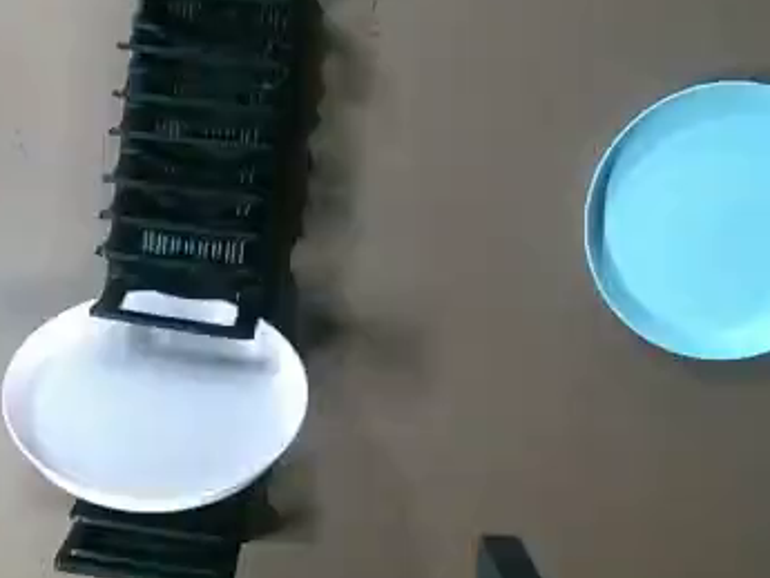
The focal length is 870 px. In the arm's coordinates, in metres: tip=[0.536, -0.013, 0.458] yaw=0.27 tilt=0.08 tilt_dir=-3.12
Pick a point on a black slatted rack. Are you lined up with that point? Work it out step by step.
Black slatted rack: at (210, 170)
Where the gripper would land: (313, 254)
Gap right in the picture: about -0.065 m
Gap up in the picture: about 0.061 m
Picture right, in the arm's axes = (cos(yaw), sin(yaw)) = (cos(0.27), sin(0.27)) = (0.964, 0.267)
Picture up, in the arm's axes = (-sin(yaw), cos(yaw)) = (-0.267, 0.964)
Move = gap right * picture right + gap up * picture up = -0.065 * (0.964, 0.267) + 0.061 * (-0.267, 0.964) = (-0.079, 0.041) m
Goal = tip + move = (0.536, -0.013) + (-0.079, 0.041) = (0.457, 0.028) m
Distance to move = sqrt((-0.079)^2 + 0.041^2) = 0.089 m
Lined up (within 0.02 m)? 0.089 >= 0.02, so no
